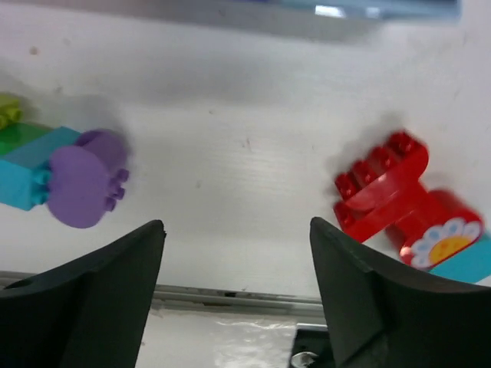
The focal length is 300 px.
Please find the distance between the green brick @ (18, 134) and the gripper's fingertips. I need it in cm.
Approx. 16.0 centimetres.
